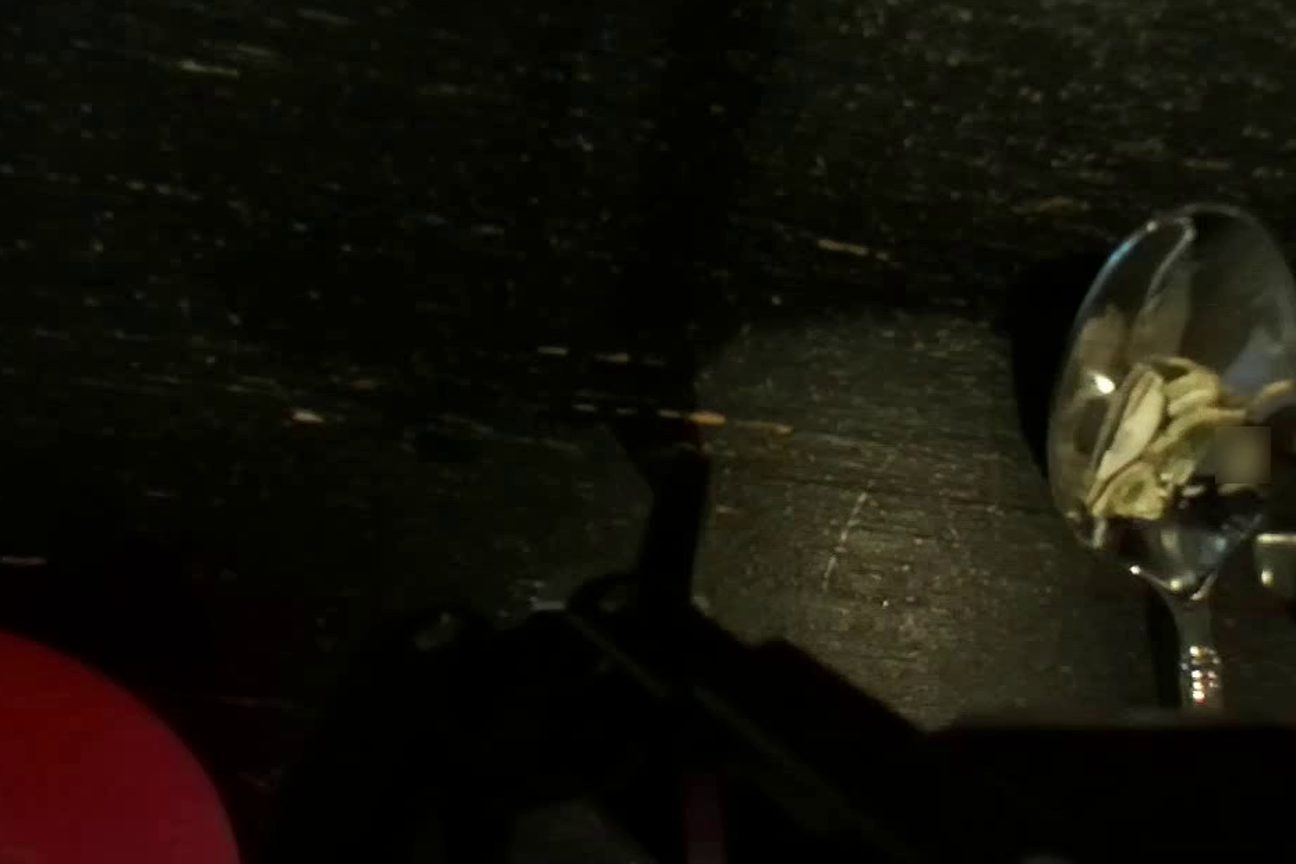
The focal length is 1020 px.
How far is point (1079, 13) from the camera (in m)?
0.155
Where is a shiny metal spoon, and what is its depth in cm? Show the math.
Pixel: (1181, 388)
Edge pixels: (1051, 410), (1267, 474)
Span in the image = √((1267 - 1051)² + (474 - 410)²) = 225 px
Real span ≈ 3.5 cm
Distance = focal length · real span / span in the image = 1020 · 3.5 / 225 = 15.9 cm
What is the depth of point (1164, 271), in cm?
14.3
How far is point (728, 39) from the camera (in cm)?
15.2
